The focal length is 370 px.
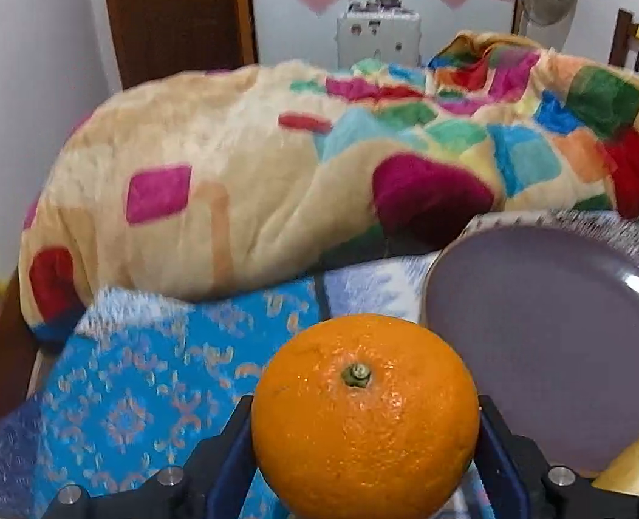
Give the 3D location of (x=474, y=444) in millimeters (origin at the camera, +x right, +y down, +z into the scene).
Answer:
(40, 48, 82)

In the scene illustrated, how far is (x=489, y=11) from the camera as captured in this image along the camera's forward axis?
160.6 centimetres

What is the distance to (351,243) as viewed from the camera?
1.327 ft

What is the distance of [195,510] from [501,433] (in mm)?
76

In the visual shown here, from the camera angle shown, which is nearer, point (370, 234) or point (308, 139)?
point (370, 234)

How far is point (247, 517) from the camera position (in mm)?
138

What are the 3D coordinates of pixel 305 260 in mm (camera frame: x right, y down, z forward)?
(-15, 1, 402)

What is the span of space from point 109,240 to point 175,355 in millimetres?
308

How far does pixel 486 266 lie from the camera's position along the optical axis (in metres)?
0.23

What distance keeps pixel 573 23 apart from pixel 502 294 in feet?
6.45

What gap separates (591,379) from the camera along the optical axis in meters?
0.16

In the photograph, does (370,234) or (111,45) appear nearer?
(370,234)

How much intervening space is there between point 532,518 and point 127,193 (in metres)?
0.51

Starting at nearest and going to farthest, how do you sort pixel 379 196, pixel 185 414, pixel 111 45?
pixel 185 414
pixel 379 196
pixel 111 45

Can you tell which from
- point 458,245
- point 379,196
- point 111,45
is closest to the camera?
point 458,245

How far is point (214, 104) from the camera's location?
65.6cm

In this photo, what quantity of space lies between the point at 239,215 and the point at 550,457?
37.4 cm

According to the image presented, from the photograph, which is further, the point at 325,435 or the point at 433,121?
the point at 433,121

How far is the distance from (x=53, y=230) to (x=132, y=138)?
182 millimetres

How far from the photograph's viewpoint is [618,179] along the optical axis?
44.4 cm

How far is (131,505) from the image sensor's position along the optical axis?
6.1cm

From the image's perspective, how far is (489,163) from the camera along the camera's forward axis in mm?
455

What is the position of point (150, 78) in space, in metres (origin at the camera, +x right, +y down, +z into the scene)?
(-1.195, -1.277, 2.181)
